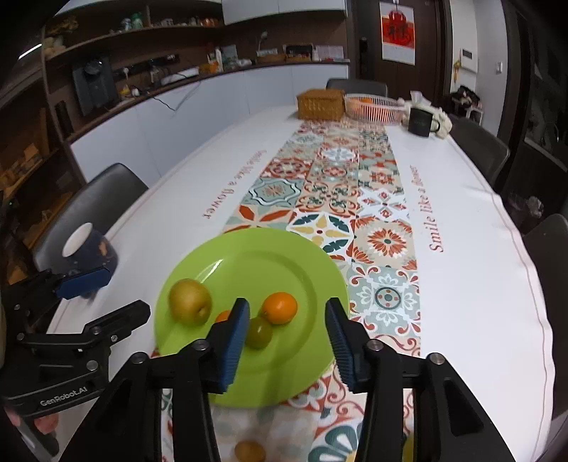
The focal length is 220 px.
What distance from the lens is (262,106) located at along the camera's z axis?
65.35 inches

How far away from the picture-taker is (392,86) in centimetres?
153.5

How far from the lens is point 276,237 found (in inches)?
11.15

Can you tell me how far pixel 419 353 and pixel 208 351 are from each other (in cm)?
21.3

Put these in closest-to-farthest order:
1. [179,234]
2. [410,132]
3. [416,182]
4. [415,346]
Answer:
[415,346]
[179,234]
[416,182]
[410,132]

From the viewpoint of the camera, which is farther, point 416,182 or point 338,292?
point 416,182

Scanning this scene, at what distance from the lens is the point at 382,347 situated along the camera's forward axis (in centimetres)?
7.4

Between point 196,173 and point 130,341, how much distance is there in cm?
41.0

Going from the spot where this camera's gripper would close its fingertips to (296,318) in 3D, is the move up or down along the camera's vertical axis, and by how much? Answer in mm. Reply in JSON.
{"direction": "down", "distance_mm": 40}

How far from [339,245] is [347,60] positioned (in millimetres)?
1864

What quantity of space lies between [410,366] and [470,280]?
10.22 inches

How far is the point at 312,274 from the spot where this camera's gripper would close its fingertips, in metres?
0.119

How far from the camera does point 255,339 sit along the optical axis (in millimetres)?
190

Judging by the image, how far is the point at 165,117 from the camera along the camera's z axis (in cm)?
90.2

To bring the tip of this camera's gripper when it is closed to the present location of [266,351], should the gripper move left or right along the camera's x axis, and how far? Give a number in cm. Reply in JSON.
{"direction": "left", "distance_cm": 2.1}

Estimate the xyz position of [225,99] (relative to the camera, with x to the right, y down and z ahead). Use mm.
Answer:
(-459, -1088, 1330)

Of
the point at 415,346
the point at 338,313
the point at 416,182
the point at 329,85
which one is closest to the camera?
the point at 338,313

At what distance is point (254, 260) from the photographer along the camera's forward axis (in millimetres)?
275

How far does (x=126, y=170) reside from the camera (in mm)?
446

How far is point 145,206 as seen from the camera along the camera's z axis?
0.420m

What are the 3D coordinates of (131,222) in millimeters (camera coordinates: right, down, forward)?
(-335, -48, 384)

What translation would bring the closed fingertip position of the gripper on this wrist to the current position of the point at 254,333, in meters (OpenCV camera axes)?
(-0.031, 0.045, 0.060)

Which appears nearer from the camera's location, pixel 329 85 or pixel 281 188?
pixel 281 188

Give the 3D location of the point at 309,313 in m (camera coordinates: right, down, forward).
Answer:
(0.023, 0.072, 0.220)

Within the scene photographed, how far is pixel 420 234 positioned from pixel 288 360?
10.21 inches

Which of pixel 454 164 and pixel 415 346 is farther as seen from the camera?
pixel 454 164

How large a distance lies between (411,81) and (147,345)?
8.195 ft
